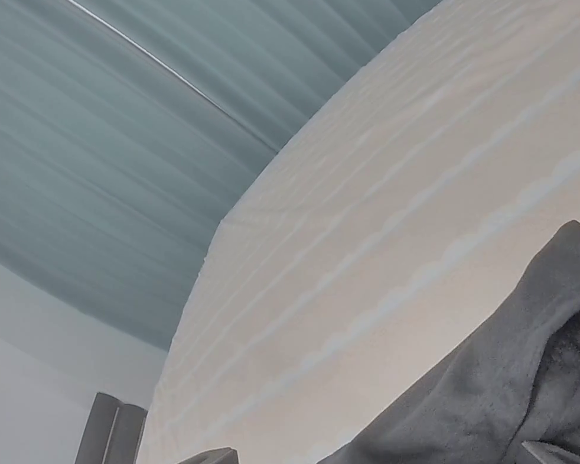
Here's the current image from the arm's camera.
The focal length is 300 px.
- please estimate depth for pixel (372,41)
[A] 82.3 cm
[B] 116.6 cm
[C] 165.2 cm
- B
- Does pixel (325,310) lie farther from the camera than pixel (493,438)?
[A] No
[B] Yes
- B
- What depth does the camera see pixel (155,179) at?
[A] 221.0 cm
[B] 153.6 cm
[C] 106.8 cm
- B
